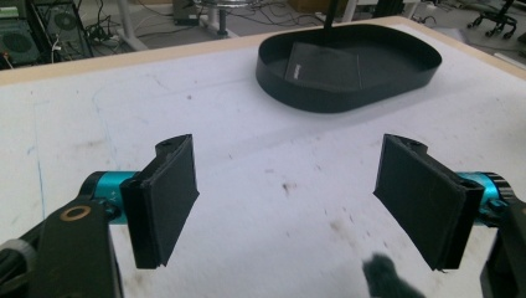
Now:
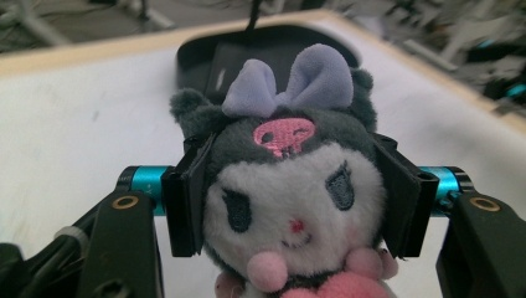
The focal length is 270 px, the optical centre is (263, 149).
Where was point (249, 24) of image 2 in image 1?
[325, 26]
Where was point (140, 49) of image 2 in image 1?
[225, 47]
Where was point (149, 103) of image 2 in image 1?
[232, 90]
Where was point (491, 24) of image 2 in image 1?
out of view
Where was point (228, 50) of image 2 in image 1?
[304, 49]
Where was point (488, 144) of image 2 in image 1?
out of view
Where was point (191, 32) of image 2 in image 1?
[268, 36]
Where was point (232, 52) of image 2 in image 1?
[307, 51]
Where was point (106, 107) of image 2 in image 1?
[197, 91]
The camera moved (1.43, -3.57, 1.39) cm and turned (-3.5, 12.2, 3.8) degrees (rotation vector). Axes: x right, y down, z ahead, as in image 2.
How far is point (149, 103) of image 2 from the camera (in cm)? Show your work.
In image 1: (232, 90)
Lens distortion: small
With the camera's turn undone = (232, 90) rotated by (3.5, -12.2, -3.8) degrees = (166, 73)
Disparity in y = 73 - 103 = -30 px
Pixels from centre = 73 - 149 = -76 px
Depth = (focal length · move down - pixels from centre · move ahead) / disparity = (270 · (-3.57) - (-76) · 1.39) / (-30) = (-963.9 - (-105.64)) / (-30) = -858.26 / (-30) = 28.6 cm
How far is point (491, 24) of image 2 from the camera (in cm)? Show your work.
In image 1: out of view, so can't triangulate
Estimated depth ≈ 223.7 cm
